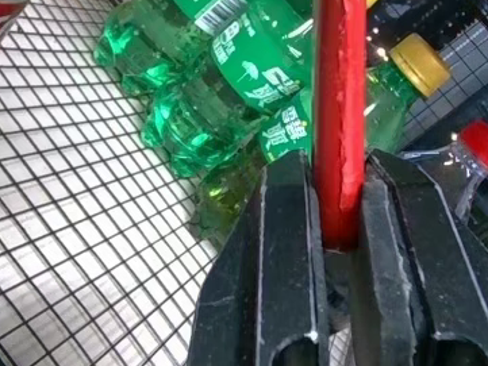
<question>What is the longest measurement of the cap at column 419, row 62?
1) 0.8 cm 2) 2.9 cm 3) 5.6 cm 4) 1.5 cm</question>
<answer>2) 2.9 cm</answer>
<question>The cap at column 419, row 62: how wide?</question>
<answer>2.0 cm.</answer>
<question>Estimate the camera's range to the cap at column 419, row 62.
1) 26.8 cm 2) 13.1 cm</question>
<answer>1) 26.8 cm</answer>
